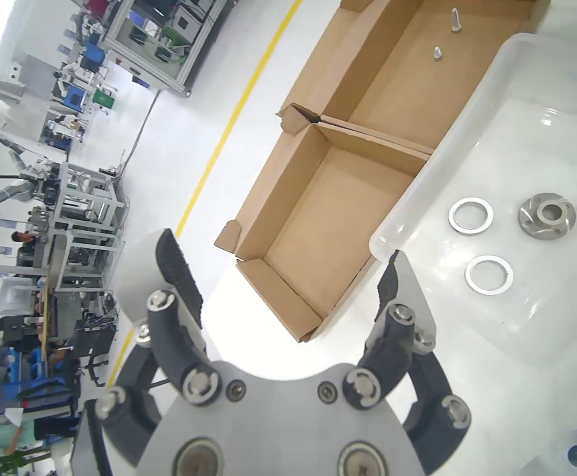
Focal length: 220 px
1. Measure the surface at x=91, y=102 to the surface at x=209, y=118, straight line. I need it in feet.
Approx. 16.6 ft.
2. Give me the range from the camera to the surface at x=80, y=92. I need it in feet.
Approx. 15.0 ft.
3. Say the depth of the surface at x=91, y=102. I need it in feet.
Approx. 15.6 ft.
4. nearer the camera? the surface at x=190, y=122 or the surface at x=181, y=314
The surface at x=181, y=314.
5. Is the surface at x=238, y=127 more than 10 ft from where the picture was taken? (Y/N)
N.
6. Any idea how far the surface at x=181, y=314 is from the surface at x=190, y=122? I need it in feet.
Approx. 9.3 ft.
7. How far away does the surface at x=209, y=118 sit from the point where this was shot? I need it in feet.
Approx. 7.0 ft.
